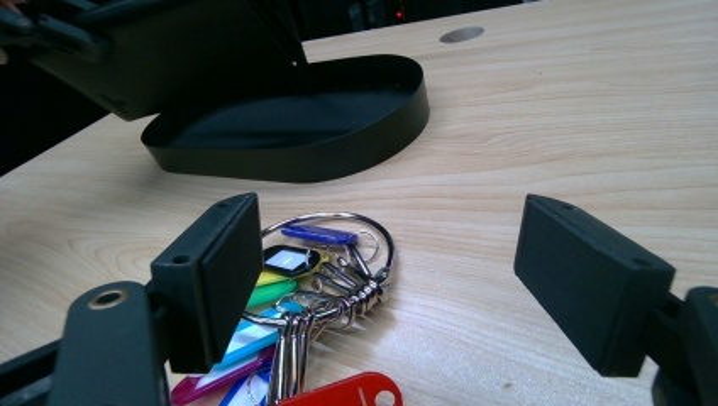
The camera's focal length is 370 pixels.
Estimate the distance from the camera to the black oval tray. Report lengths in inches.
12.6

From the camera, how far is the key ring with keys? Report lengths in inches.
6.4

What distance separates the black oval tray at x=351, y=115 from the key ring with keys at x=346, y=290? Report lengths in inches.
7.7

